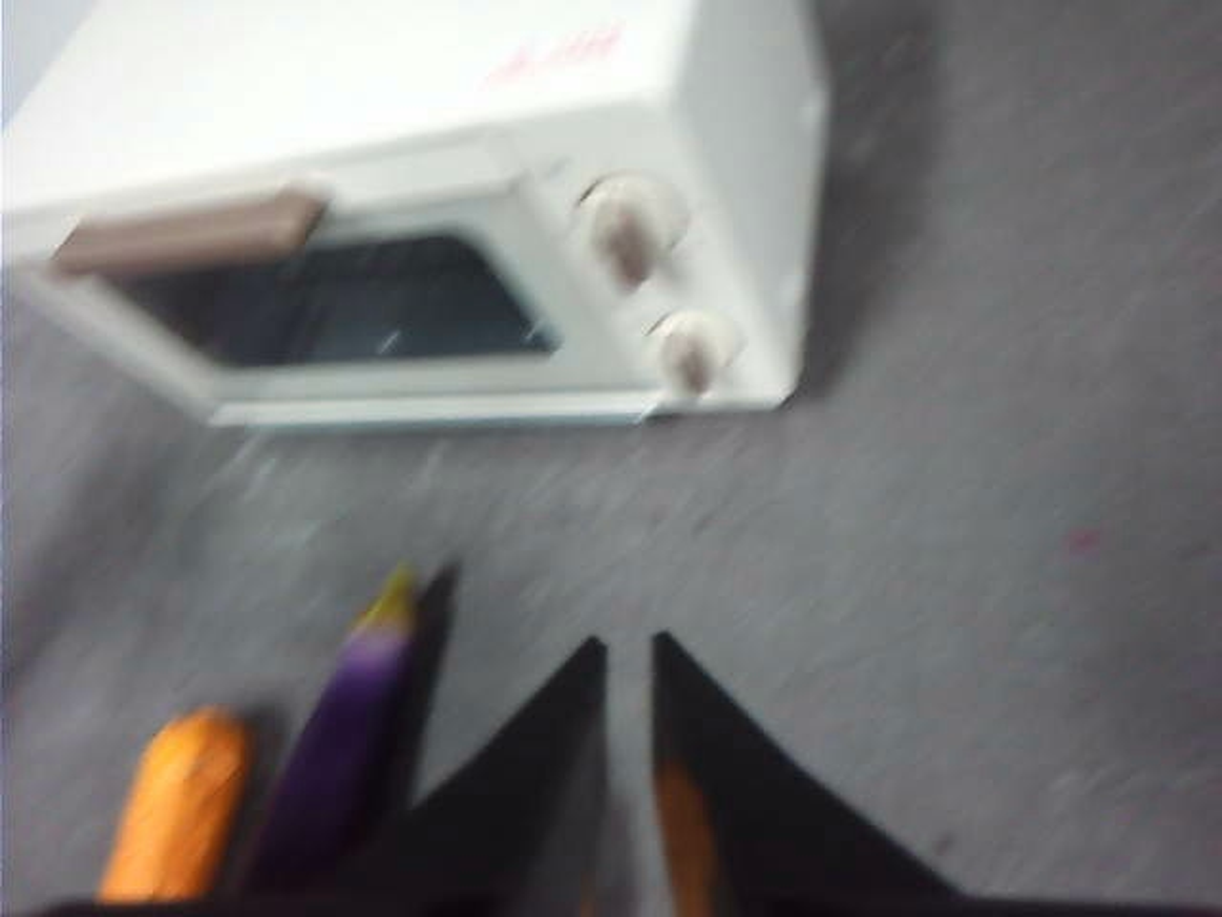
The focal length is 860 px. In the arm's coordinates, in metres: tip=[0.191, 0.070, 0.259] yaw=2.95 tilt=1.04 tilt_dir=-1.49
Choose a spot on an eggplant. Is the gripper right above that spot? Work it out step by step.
Eggplant: pixel (344, 736)
Where the gripper would land: (902, 902)
Gap right in the image: about -0.220 m
Gap up in the image: about 0.068 m
Image right, in the arm's axes = (cos(yaw), sin(yaw)) = (cos(2.95), sin(2.95)) = (-0.982, 0.190)
Image up, in the arm's axes = (-sin(yaw), cos(yaw)) = (-0.190, -0.982)
Move = gap right * image right + gap up * image up = -0.220 * (-0.982, 0.190) + 0.068 * (-0.190, -0.982) = (0.203, -0.109) m
New position = tip + move = (0.191, 0.070) + (0.203, -0.109) = (0.394, -0.039) m
Length of the move = sqrt(0.203^2 + (-0.109)^2) = 0.230 m
Lined up (within 0.02 m)? 0.230 >= 0.02, so no
